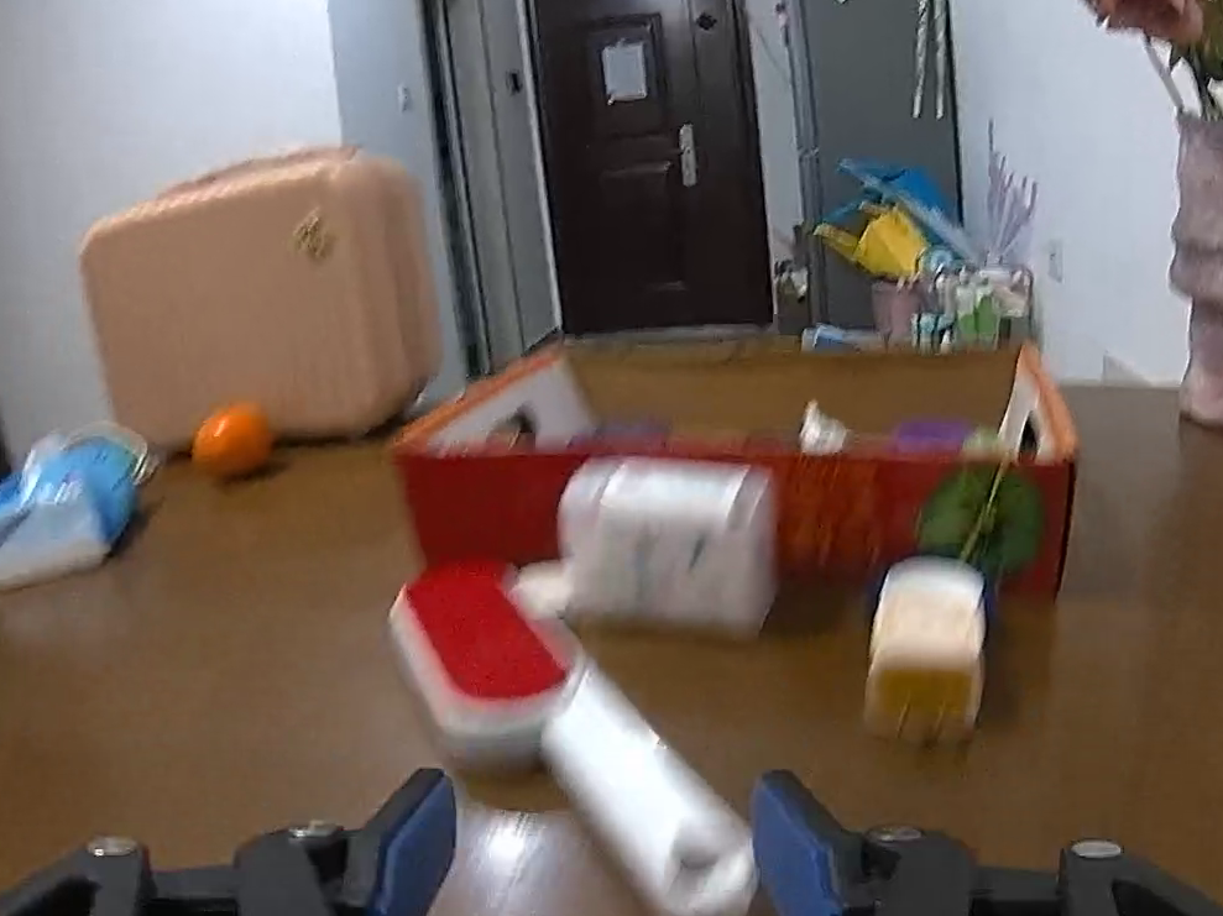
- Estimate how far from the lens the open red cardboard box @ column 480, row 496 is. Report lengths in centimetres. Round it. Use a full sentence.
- From the lens, the open red cardboard box @ column 480, row 496 is about 46 cm away.
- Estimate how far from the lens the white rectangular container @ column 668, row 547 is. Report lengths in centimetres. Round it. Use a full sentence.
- From the lens, the white rectangular container @ column 668, row 547 is about 38 cm away.
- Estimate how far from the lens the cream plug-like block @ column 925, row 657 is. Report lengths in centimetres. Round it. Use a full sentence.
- From the lens, the cream plug-like block @ column 925, row 657 is about 30 cm away.
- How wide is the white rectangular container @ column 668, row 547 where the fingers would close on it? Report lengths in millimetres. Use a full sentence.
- A gripper closing on the white rectangular container @ column 668, row 547 needs an opening of about 93 mm.
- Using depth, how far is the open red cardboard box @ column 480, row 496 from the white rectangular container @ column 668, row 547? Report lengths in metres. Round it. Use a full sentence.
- The Euclidean distance from the open red cardboard box @ column 480, row 496 to the white rectangular container @ column 668, row 547 measures 0.12 m.
